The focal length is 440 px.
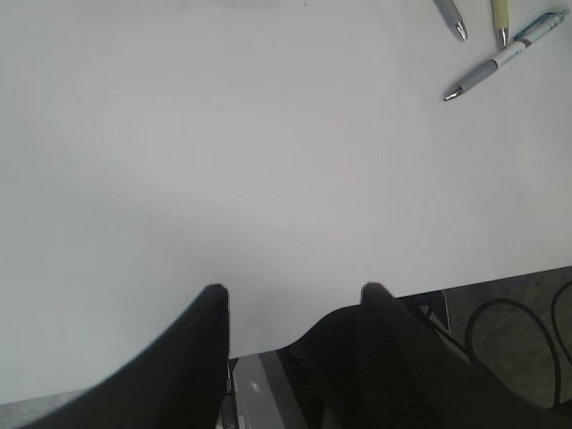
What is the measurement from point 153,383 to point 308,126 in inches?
12.36

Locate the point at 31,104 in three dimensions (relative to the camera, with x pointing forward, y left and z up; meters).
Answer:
(0.334, 0.191, 0.072)

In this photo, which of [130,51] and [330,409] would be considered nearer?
[130,51]

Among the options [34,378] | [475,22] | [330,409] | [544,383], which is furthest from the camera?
[544,383]

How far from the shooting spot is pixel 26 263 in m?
0.335

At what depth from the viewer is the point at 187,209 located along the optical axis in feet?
1.164

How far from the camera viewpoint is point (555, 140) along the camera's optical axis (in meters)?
0.411

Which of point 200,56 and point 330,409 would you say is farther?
point 330,409

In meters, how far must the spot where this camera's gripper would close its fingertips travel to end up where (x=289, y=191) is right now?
0.251

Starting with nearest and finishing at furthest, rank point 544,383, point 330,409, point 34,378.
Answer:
point 34,378 < point 330,409 < point 544,383

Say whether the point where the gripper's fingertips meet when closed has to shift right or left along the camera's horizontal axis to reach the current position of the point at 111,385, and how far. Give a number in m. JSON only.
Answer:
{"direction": "left", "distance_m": 0.031}

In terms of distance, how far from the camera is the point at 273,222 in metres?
0.367

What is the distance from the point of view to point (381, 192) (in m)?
0.383

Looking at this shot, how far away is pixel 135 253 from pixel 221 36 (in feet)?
0.613

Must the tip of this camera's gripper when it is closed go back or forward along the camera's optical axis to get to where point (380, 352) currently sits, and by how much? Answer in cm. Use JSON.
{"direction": "back", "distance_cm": 2.2}

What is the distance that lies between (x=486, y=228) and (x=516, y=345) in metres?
1.205

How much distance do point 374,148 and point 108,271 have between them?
0.788 ft

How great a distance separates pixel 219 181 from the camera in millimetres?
359

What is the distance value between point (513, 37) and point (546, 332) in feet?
4.292

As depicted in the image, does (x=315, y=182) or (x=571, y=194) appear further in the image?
(x=571, y=194)

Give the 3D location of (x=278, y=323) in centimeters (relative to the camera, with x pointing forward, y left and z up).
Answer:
(37.1, 0.7, -10.4)

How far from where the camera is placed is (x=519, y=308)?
138.1cm

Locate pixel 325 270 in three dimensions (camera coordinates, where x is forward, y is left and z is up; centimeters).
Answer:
(37.7, -3.4, -6.0)

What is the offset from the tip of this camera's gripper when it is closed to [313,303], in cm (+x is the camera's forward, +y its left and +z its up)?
(25.5, -2.1, -5.6)

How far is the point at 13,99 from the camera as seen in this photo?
13.04 inches

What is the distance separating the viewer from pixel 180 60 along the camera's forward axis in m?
0.352

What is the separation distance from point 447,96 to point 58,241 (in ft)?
1.116
